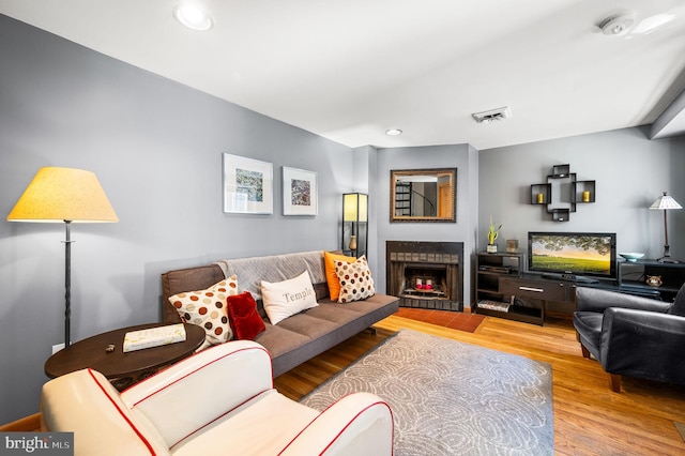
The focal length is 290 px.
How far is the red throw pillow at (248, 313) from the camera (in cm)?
199.4
